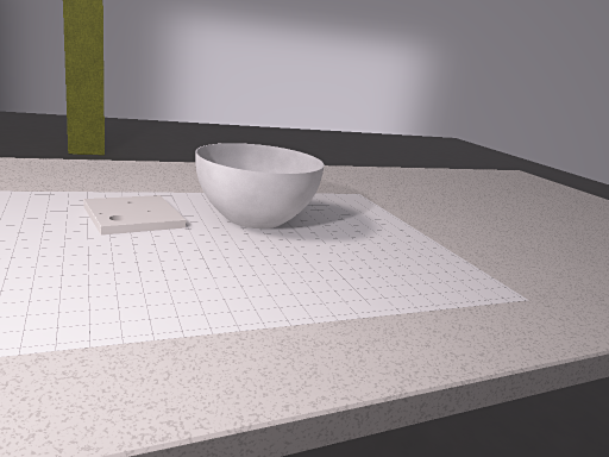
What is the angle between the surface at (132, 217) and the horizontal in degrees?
1
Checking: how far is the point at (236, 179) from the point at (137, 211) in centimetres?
12.9
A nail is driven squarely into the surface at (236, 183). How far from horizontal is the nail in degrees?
8
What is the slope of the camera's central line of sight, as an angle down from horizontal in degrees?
20
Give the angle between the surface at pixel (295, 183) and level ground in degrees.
85
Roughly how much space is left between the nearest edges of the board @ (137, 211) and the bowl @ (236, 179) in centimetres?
3.7
